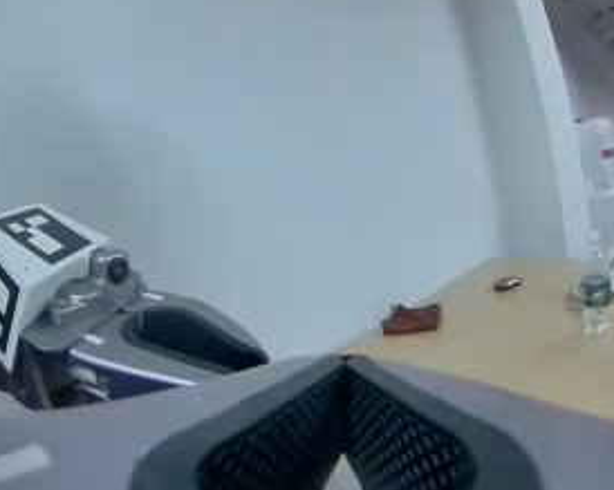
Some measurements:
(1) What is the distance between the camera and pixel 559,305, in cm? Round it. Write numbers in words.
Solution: Seventy-seven centimetres.
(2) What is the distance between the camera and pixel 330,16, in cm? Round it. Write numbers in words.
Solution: Eighty-nine centimetres.
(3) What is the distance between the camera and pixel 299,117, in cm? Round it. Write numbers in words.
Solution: Eighty-five centimetres.
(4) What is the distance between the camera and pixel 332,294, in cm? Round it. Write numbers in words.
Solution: Ninety-two centimetres.
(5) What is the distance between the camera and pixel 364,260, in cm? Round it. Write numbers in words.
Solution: Ninety-seven centimetres.
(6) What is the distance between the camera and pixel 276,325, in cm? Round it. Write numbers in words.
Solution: Eighty-three centimetres.
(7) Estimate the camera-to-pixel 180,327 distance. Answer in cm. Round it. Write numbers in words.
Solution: Twenty-three centimetres.
